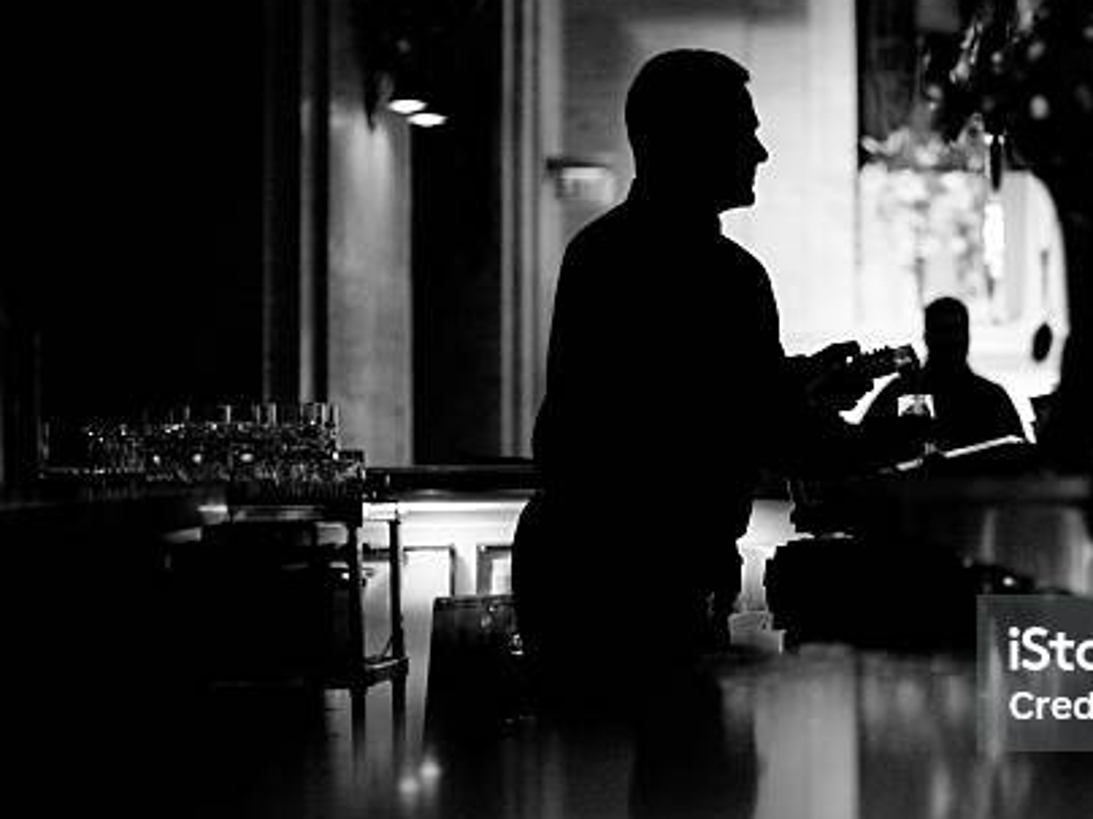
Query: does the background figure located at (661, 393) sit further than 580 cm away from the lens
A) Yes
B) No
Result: B)
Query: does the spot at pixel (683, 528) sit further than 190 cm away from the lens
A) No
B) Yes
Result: B)
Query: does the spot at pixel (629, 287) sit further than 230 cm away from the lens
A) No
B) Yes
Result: B)
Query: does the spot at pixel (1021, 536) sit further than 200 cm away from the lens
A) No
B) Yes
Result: B)
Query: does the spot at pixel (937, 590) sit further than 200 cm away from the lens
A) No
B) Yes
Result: B)
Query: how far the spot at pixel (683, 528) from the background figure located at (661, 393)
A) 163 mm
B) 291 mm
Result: B)
